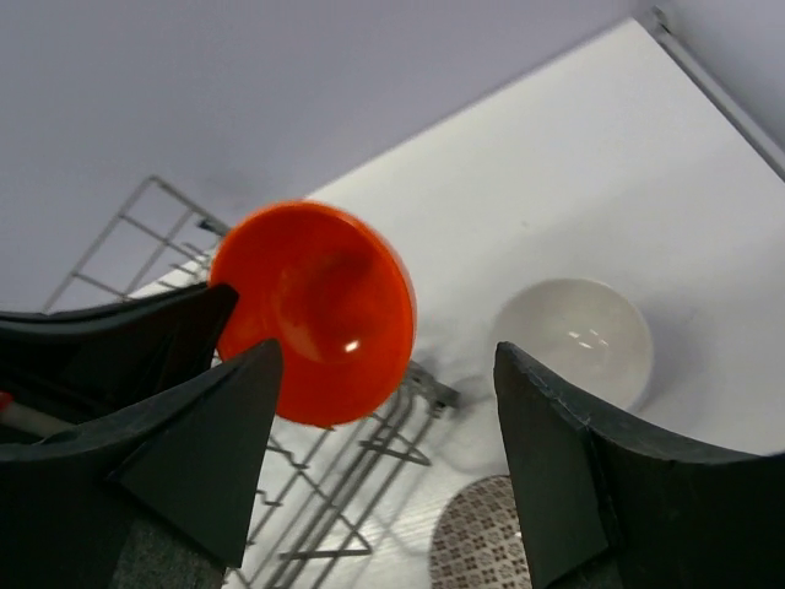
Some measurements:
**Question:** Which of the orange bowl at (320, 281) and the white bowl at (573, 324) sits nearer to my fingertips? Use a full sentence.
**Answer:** Among the orange bowl at (320, 281) and the white bowl at (573, 324), the end effector's fingertips are closer to the orange bowl.

